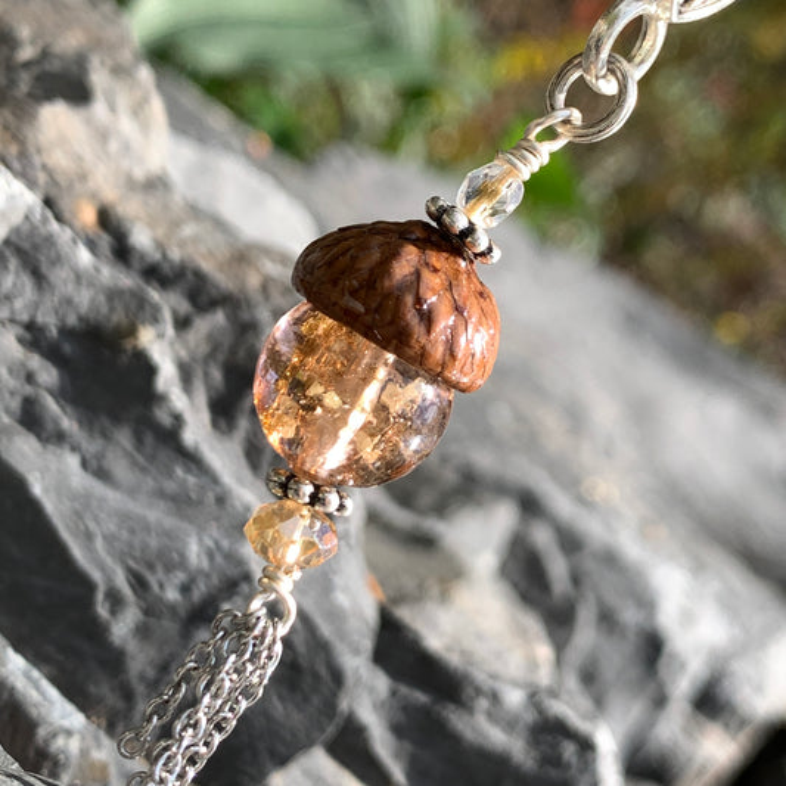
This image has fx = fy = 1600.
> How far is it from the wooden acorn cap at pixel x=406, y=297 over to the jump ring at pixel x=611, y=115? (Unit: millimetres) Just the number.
20
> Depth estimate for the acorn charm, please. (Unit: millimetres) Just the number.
108
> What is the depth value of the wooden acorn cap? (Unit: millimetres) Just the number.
105
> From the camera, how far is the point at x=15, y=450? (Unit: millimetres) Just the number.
113
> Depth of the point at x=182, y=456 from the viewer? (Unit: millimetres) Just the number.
120
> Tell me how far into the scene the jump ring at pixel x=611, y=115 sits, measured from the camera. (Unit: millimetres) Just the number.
111
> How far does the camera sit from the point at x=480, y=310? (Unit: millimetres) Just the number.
109
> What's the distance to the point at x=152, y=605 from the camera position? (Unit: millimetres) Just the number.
119
